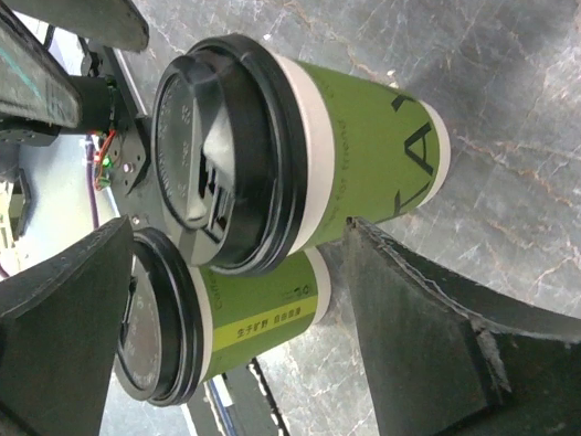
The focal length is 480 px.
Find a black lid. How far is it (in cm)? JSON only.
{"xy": [229, 140], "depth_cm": 14.7}
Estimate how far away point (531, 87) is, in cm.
19.7
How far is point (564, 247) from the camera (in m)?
0.189
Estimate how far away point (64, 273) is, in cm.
9.6
